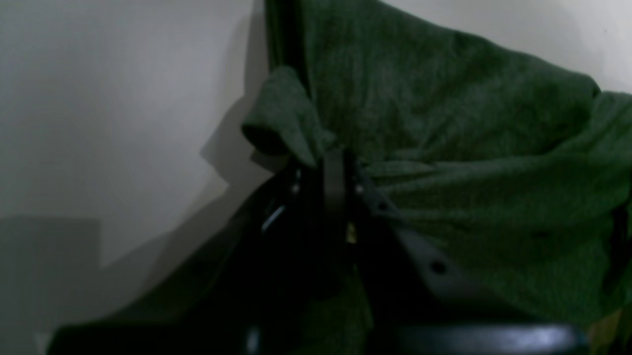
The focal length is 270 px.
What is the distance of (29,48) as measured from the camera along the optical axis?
0.085 meters

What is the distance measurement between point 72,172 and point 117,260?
35mm

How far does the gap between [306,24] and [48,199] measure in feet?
0.374

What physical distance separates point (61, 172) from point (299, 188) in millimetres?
82

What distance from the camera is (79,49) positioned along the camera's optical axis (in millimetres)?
89

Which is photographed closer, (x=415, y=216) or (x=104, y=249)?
(x=104, y=249)

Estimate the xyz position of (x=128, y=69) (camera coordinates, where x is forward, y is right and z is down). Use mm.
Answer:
(94, -68, -39)

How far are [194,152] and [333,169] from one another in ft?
0.177

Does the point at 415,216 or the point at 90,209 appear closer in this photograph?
the point at 90,209

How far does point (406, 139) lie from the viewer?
0.131m

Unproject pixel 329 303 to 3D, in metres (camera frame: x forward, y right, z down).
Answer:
(0.114, 0.004, 0.053)

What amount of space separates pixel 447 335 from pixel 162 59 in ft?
0.383

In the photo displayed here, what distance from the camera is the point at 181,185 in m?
0.102

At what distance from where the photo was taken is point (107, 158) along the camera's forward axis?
3.71 inches

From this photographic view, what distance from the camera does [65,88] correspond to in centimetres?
8.9

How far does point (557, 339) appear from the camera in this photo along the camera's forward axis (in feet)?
0.132

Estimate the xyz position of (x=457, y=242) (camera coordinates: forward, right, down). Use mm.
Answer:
(137, 70, 32)

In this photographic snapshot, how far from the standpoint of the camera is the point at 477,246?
0.141m

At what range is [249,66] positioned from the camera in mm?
107
